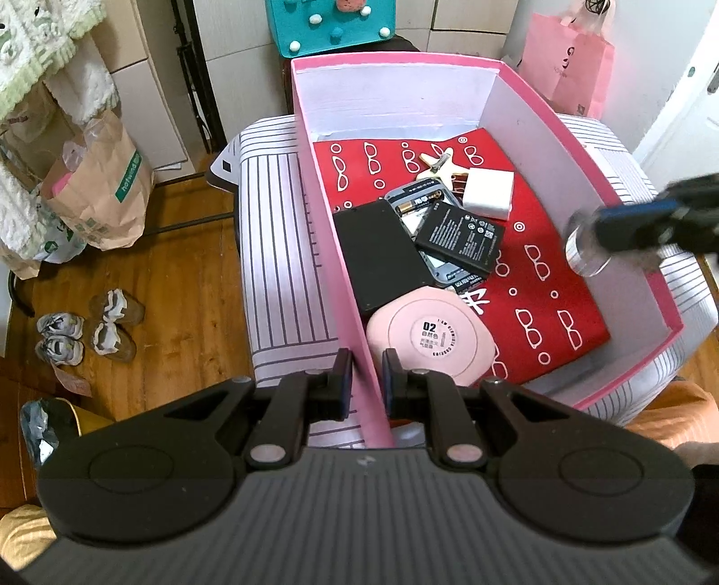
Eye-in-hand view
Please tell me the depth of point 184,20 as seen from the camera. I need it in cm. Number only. 72.8
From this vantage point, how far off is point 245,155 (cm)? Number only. 31.7
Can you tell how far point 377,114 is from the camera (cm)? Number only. 29.7
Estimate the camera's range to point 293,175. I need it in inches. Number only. 12.0
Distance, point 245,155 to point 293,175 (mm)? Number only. 64
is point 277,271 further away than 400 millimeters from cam No.
